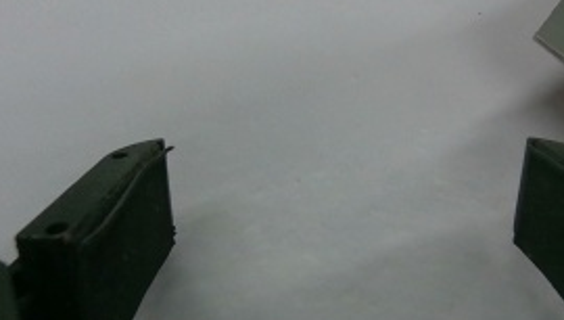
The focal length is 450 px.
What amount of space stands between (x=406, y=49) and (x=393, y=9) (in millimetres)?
18

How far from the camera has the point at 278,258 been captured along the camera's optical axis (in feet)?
0.35

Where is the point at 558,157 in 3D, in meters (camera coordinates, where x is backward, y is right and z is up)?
(-0.076, 0.048, 0.000)

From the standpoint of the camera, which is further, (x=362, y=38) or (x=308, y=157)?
(x=362, y=38)

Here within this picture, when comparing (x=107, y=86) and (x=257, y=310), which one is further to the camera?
(x=107, y=86)

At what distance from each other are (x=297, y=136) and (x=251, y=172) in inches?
0.63

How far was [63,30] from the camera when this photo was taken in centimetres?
14.0

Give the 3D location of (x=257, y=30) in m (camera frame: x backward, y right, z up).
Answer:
(-0.142, -0.008, 0.041)

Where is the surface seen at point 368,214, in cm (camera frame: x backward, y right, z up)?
(-11.1, 2.1, -1.3)

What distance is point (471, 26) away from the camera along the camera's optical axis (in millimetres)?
143

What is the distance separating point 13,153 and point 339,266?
87 millimetres

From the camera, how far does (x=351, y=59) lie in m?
0.14

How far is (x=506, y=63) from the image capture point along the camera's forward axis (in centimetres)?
13.5

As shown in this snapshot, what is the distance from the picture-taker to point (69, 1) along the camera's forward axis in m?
0.15

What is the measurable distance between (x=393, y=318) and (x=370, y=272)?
1.1 cm

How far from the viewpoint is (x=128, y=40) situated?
0.14 meters

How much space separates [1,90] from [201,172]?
2.48 inches

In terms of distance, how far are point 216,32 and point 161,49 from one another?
1.7 centimetres

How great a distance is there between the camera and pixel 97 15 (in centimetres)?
14.4

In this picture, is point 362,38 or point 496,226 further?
point 362,38

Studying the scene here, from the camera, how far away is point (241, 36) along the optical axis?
140 mm
